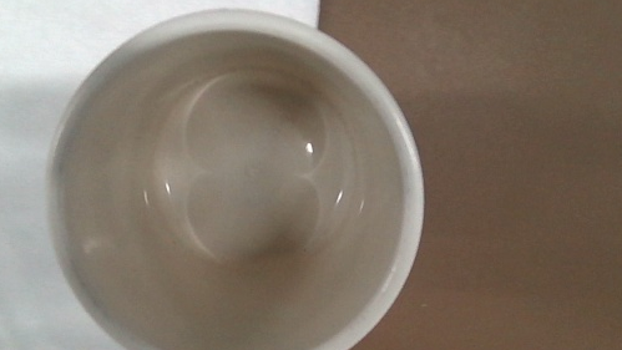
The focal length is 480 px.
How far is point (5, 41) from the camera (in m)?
0.292
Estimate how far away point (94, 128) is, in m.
0.137
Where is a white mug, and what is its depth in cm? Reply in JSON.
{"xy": [237, 187], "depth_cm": 19.2}
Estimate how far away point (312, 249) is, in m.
0.191
